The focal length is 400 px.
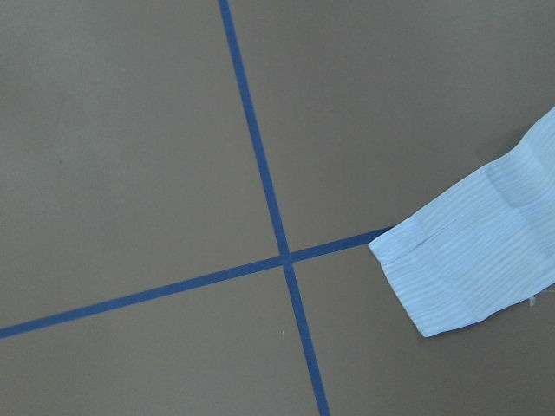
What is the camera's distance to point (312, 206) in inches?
15.54

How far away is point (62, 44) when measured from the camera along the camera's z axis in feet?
1.426

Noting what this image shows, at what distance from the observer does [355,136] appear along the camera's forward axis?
0.395 meters

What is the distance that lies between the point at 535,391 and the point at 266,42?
1.378 feet

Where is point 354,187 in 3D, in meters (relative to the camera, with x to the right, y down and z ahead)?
(0.074, -0.022, 0.392)

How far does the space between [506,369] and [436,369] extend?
0.062m

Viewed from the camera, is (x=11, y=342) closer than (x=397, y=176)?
No

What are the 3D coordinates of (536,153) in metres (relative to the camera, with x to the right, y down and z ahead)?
(0.238, -0.052, 0.370)

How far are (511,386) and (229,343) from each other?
265mm

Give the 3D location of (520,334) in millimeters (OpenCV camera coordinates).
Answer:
(224, 115, 370)

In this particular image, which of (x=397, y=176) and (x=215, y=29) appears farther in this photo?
(x=215, y=29)

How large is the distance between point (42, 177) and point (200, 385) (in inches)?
10.75

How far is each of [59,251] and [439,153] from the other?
396 millimetres

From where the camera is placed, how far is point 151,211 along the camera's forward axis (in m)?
0.412

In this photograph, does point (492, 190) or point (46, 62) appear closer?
point (492, 190)

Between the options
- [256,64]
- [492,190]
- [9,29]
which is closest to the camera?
[492,190]

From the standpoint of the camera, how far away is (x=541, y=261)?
36.8 centimetres

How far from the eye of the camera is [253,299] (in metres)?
0.396

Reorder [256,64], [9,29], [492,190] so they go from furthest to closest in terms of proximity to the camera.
[9,29], [256,64], [492,190]

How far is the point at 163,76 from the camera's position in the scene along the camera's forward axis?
0.420 m

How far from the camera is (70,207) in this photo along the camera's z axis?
1.385 ft

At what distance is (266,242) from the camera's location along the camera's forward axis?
0.397m

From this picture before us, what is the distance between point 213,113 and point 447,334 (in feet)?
1.026
